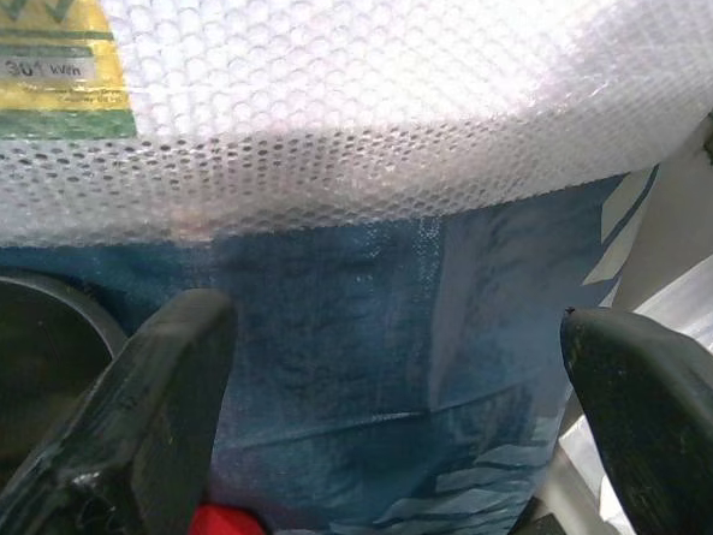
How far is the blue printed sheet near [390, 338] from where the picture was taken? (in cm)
Roughly 36.0 cm.
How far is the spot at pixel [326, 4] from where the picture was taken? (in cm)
Roughly 18.7 cm.
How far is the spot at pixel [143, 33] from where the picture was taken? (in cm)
Roughly 17.6 cm.
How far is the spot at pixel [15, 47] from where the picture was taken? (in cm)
Roughly 16.8 cm.
